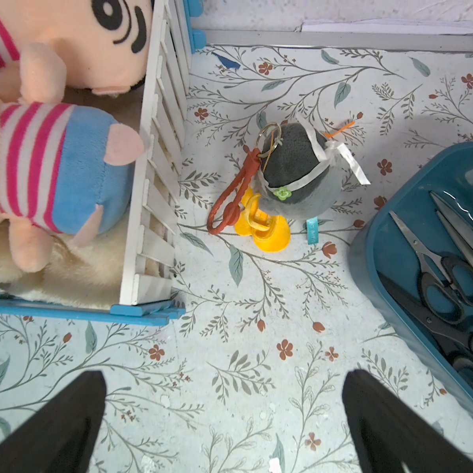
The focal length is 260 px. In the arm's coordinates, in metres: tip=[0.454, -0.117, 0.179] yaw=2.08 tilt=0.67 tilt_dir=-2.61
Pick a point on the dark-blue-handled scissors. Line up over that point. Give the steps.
Dark-blue-handled scissors: at (447, 261)
Where the gripper would land: (234, 325)
Gap right in the image ≈ 0.209 m
Gap up in the image ≈ 0.056 m
Image right, in the arm's axes = (cos(yaw), sin(yaw)) = (cos(2.08), sin(2.08)) = (-0.487, 0.873)
Image up, in the arm's axes = (-sin(yaw), cos(yaw)) = (-0.873, -0.487)
Move = gap right × image right + gap up × image up = 0.209 × (-0.487, 0.873) + 0.056 × (-0.873, -0.487) = (-0.151, 0.155) m
Target = tip + move = (0.454, -0.117) + (-0.151, 0.155) = (0.303, 0.038) m
Length of the move = √((-0.151)² + 0.155²) = 0.216 m
Lined up already (within 0.02 m)? 0.216 ≥ 0.02, so no
